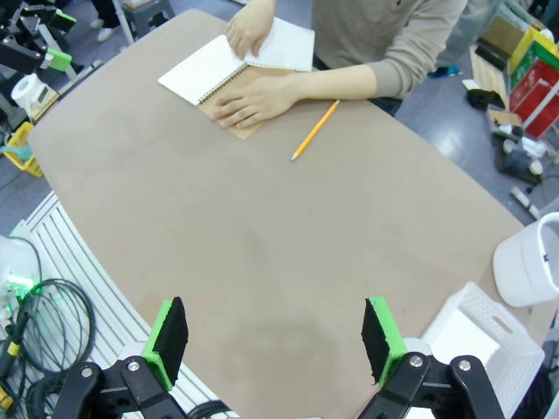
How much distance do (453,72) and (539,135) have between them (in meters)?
0.78

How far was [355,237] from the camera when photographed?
0.51m

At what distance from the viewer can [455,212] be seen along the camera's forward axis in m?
0.53

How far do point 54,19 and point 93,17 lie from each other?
118.68 inches

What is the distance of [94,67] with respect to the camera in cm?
194.8

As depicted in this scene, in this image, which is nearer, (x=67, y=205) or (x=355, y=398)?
(x=355, y=398)

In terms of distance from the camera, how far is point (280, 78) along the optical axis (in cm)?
57.4

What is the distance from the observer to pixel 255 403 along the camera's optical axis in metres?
0.42

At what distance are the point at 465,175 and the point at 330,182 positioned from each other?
11.19 inches

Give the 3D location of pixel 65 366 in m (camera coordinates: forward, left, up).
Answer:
(0.545, 0.485, -0.339)

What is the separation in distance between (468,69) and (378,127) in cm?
207.3

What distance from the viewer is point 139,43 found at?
2.355 feet

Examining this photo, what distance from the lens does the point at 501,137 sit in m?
1.72

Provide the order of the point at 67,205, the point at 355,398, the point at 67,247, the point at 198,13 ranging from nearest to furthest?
the point at 355,398, the point at 67,205, the point at 67,247, the point at 198,13

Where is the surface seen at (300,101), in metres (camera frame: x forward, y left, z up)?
(0.619, -0.040, 0.234)

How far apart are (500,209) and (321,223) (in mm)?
372

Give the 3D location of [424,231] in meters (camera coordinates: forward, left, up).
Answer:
(0.515, -0.251, -0.026)

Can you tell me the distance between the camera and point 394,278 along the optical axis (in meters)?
0.49

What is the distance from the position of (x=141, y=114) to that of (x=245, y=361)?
529 mm

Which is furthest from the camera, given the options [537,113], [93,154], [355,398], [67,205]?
[537,113]

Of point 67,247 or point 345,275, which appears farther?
point 67,247

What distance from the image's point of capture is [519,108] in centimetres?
165.9

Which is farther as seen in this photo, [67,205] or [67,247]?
[67,247]
